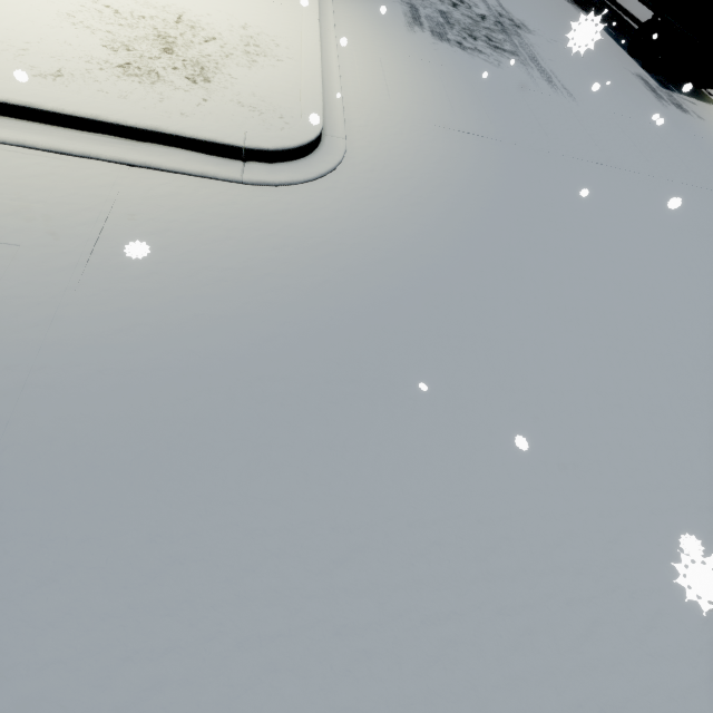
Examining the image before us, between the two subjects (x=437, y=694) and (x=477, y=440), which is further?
(x=477, y=440)

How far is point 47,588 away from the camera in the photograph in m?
2.22

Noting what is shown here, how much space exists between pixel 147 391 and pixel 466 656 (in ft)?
10.4

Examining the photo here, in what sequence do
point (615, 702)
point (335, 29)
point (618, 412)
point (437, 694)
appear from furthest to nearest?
point (335, 29) → point (618, 412) → point (615, 702) → point (437, 694)

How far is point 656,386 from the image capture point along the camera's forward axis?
450 centimetres

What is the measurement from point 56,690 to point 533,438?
13.1 feet

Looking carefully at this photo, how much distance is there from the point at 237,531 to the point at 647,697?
3.33 metres

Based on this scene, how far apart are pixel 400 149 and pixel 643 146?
724 centimetres

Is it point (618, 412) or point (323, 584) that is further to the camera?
point (618, 412)

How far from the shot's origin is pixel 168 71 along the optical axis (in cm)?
505

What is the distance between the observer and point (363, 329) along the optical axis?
385cm

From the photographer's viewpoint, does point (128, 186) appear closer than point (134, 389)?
No

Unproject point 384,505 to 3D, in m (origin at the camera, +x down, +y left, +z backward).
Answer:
(1.24, -0.24, -2.96)

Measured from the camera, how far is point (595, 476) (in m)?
3.59

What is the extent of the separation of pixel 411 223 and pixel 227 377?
3.36 meters

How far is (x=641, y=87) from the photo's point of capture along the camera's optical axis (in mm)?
11672

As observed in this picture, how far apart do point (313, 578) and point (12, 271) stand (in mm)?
3743

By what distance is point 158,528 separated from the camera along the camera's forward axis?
2.52 meters

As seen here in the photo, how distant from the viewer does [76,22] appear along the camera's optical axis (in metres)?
5.16

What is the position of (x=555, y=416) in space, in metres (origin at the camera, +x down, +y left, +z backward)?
(0.65, -2.16, -3.87)

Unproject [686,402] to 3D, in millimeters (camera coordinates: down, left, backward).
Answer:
(581, -4151, -4480)

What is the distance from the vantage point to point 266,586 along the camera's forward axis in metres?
2.49

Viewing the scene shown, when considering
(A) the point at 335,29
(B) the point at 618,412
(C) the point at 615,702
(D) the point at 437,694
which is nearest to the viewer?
(D) the point at 437,694
